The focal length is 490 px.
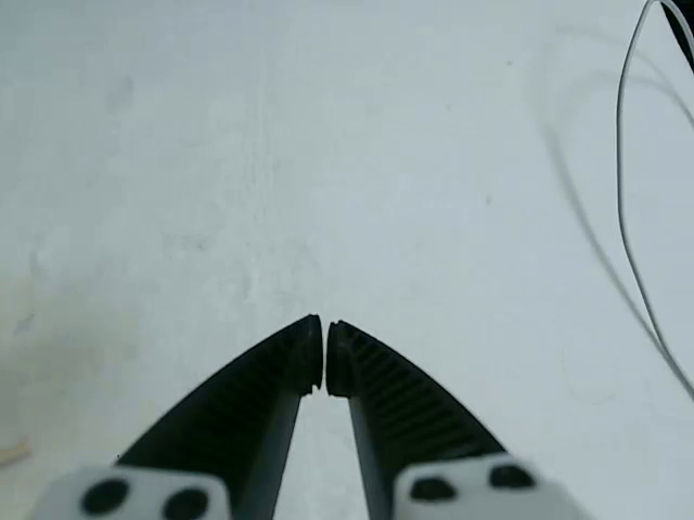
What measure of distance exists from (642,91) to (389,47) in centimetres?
20.5

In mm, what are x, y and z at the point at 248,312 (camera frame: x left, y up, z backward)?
(51, -32, -272)

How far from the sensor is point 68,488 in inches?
2.87

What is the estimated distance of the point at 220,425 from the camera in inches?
3.64

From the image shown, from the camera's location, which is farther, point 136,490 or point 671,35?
point 671,35

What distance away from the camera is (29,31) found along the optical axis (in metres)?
0.300

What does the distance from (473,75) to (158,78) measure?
0.709 feet

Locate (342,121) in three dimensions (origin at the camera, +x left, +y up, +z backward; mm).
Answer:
(-1, 87, -324)

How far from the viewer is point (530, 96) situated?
1.187ft

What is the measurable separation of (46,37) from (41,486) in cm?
25.5

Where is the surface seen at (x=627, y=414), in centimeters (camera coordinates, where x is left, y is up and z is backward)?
(-17.2, -9.6, -29.6)

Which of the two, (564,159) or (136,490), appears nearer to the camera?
(136,490)

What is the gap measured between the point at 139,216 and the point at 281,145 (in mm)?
95

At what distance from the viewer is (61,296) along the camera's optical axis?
0.256 meters

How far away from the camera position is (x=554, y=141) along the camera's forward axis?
353 mm

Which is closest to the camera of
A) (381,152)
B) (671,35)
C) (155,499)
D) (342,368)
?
(155,499)

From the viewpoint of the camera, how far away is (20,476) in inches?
8.93

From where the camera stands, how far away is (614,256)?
33.1cm

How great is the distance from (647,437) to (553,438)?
6.3cm

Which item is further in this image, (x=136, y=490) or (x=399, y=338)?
(x=399, y=338)

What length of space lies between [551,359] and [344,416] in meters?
0.132

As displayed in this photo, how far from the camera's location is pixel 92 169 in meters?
0.281

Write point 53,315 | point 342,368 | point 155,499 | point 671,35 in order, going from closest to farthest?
1. point 155,499
2. point 342,368
3. point 53,315
4. point 671,35
